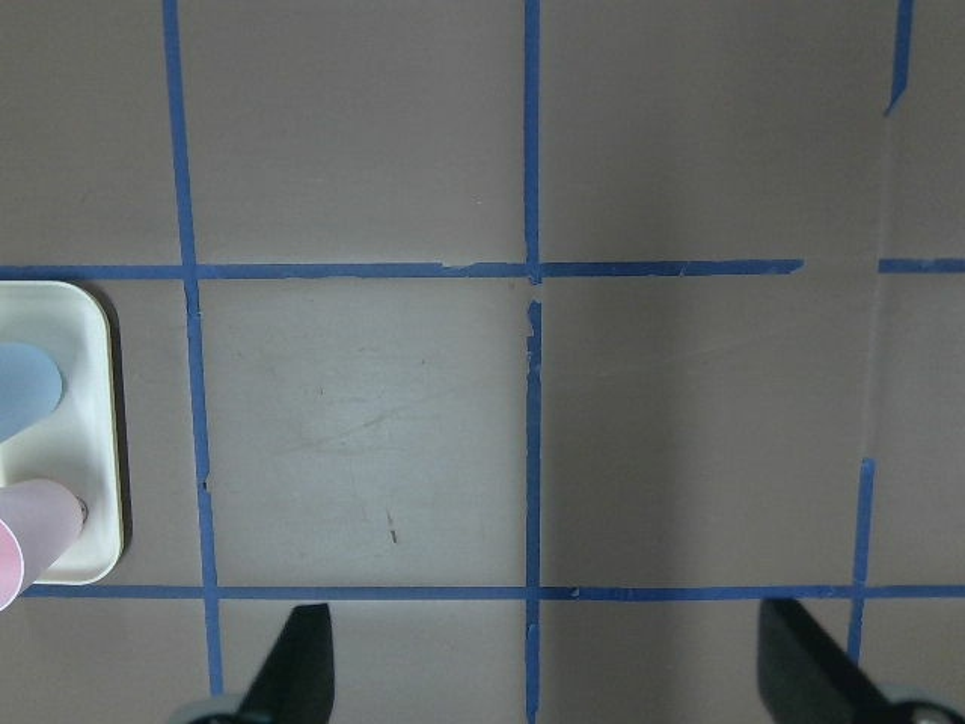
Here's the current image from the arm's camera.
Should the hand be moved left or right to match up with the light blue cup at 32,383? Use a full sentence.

In the photo, the light blue cup at 32,383 is found to the left of the gripper.

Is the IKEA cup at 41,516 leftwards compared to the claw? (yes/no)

yes

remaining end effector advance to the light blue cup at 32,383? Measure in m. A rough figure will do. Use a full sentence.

Along where the gripper points, the separation between its tips and the light blue cup at 32,383 is 0.30 meters.

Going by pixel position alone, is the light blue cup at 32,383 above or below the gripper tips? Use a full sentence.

The light blue cup at 32,383 appears above the gripper tips in the photo.

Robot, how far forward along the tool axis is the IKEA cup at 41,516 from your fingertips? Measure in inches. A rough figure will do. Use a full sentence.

The along-axis distance from the fingertips to the IKEA cup at 41,516 works out to 12 inches.

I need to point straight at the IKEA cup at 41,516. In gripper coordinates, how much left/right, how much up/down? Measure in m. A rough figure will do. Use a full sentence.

Aligning the claw with the IKEA cup at 41,516 in gripper coordinates takes 0.31 meters to the left and 0.08 meters down.

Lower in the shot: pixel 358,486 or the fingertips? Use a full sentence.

The fingertips are lower in the shot.

